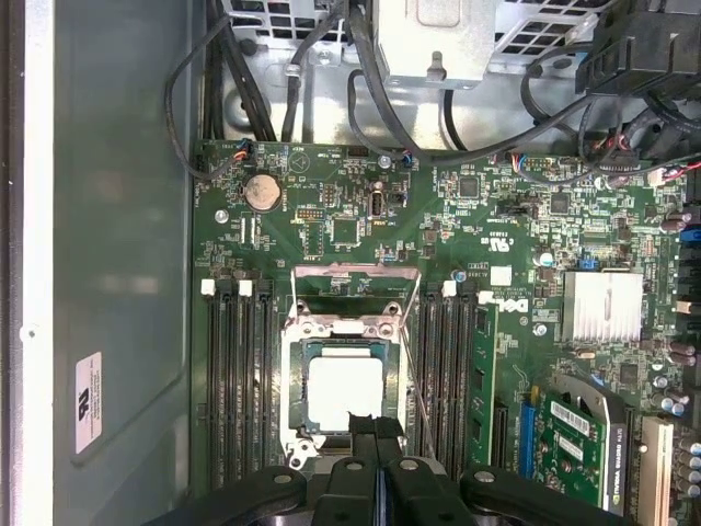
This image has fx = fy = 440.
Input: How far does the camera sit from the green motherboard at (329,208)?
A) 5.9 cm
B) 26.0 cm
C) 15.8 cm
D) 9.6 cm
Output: B
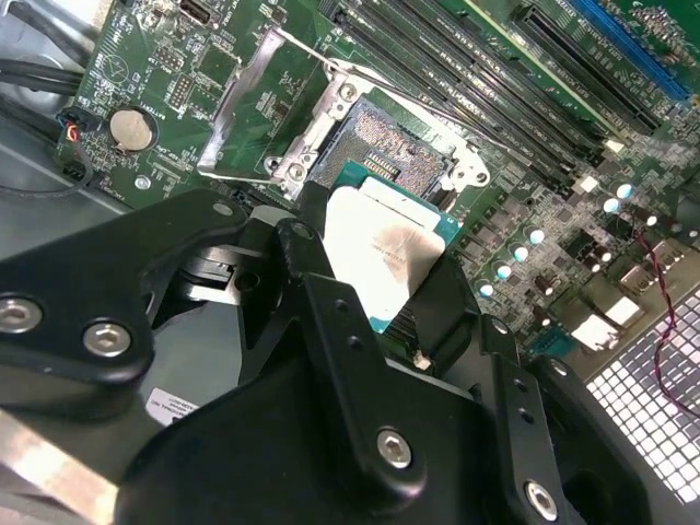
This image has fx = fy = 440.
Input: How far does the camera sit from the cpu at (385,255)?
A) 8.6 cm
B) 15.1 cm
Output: B
